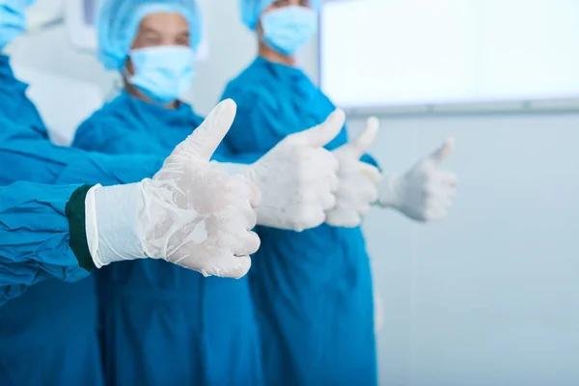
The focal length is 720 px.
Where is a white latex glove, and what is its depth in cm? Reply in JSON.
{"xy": [180, 209], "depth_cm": 84.5}
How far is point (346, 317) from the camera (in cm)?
130.8
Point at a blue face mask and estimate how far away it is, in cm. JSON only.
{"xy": [162, 71], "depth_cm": 123.7}
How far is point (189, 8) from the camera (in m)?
1.279
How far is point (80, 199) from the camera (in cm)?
84.4
